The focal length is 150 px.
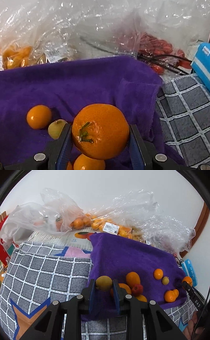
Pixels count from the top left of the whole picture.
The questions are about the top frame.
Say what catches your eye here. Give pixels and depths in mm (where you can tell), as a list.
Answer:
- large orange (101, 131): 97 mm
- grey checked cloth (198, 118): 189 mm
- pale yellow fruit (57, 129)

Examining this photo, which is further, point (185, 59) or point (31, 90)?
point (185, 59)

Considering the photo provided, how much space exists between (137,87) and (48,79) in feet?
0.531

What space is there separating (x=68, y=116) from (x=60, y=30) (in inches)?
6.37

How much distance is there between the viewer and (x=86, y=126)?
10.0 cm

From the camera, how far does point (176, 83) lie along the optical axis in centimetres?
24.2

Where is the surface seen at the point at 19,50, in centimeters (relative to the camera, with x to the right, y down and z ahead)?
(-19.7, -8.2, 31.2)

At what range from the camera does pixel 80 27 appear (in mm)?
251

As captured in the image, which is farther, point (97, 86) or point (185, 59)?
point (185, 59)

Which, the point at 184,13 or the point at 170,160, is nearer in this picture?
the point at 170,160

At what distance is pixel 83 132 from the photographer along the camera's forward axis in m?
0.098

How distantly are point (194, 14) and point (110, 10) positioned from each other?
21.1 cm

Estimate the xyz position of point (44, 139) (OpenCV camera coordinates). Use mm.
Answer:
(-81, 72, 186)

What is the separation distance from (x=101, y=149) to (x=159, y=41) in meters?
0.275

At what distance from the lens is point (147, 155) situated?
0.078 m

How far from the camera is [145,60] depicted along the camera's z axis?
28.2 cm

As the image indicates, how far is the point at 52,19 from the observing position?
277mm

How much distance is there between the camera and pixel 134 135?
99 millimetres
